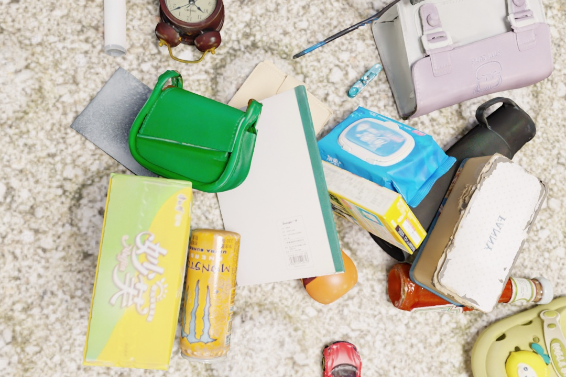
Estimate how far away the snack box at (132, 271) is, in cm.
48.3
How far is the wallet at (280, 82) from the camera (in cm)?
61.2
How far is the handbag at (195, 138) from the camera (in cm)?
54.0
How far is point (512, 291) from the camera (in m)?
0.577
